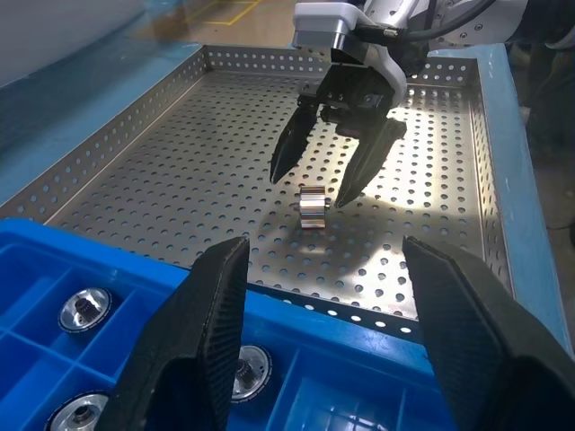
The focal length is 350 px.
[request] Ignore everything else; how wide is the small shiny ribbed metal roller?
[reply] 24 mm
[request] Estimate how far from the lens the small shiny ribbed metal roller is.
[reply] 290 mm
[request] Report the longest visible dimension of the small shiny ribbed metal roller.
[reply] 35 mm
